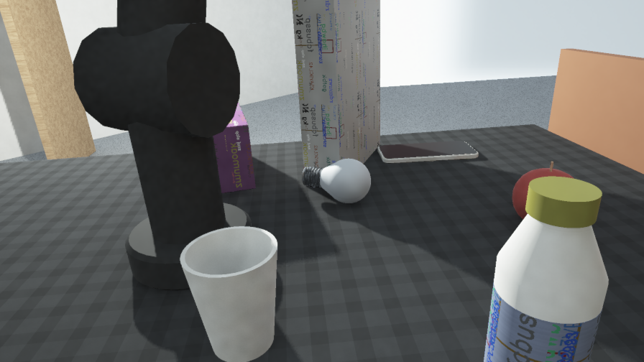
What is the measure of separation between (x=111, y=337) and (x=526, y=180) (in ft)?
1.344

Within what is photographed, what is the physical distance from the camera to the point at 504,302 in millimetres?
213

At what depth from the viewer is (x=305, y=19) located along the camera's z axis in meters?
0.496

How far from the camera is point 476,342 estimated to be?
0.990ft

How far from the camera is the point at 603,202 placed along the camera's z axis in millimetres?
493

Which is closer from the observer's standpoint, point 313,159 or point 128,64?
point 128,64

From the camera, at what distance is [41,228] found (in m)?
0.505

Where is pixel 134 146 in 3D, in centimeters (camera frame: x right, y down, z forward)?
(-16.1, -2.9, 35.9)

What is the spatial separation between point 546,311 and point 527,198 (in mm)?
53

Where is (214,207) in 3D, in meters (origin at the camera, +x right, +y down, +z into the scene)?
(-0.100, 0.025, 0.393)

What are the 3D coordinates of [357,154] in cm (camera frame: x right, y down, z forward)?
(5.3, -3.9, 62.1)

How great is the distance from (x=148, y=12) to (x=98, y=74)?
6.3 cm

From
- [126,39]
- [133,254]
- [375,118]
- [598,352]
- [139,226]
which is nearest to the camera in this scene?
[598,352]

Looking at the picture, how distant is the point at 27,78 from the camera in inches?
94.66

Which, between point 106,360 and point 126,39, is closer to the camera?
point 106,360

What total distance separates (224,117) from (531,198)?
25.8 cm

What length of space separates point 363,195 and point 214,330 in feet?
0.883

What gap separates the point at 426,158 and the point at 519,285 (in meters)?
0.458

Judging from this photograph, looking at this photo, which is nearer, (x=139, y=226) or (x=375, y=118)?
(x=139, y=226)

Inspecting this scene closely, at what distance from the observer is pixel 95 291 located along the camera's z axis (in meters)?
0.382

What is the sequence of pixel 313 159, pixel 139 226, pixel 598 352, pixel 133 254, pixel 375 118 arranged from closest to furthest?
pixel 598 352
pixel 133 254
pixel 139 226
pixel 313 159
pixel 375 118

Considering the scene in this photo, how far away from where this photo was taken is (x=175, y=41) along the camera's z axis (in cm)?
30.6

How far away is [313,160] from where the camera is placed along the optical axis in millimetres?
564
